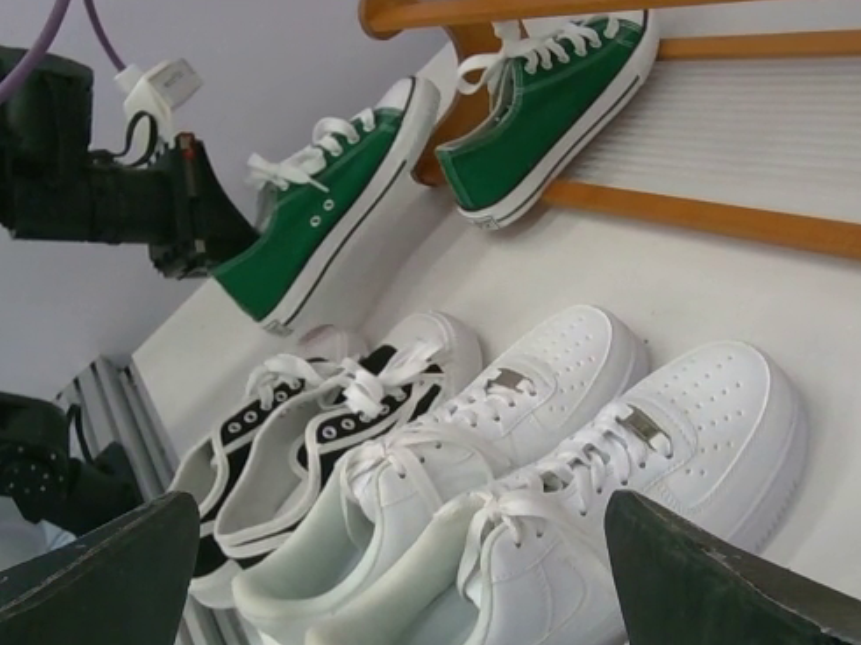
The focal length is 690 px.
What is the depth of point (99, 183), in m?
0.48
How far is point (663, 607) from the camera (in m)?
0.12
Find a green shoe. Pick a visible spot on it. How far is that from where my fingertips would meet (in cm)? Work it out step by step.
Where the fingertips would meet: at (400, 507), depth ~ 14.9 cm
Green shoe: at (560, 85), depth ~ 53.5 cm
Forward = object depth - fingertip depth = 53.5 - 14.9 = 38.6 cm
Right of the fingertips ~ 11.6 cm
Down from the fingertips ~ -27.8 cm
Straight-line distance = sqrt(forward**2 + right**2 + down**2) = sqrt(38.6**2 + 11.6**2 + (-27.8)**2) = 49.0 cm
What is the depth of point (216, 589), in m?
0.49
